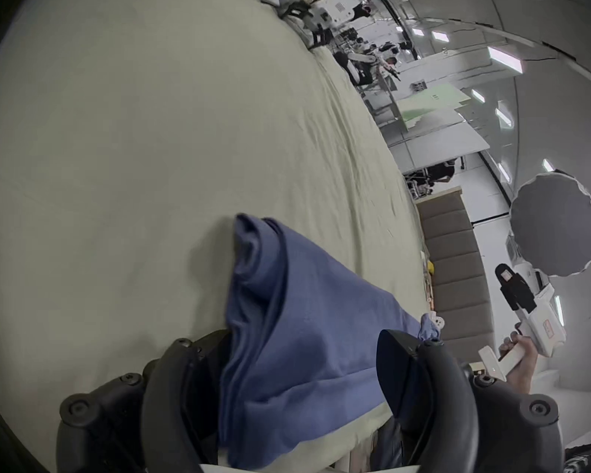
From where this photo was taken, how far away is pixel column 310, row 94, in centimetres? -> 27.0 centimetres
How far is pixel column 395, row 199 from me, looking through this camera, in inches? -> 24.1 inches
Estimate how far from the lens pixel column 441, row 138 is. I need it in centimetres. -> 254.5 centimetres
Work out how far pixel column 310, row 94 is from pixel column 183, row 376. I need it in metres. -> 0.344 metres
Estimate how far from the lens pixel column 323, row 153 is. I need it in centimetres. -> 24.2 centimetres
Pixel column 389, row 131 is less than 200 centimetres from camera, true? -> No
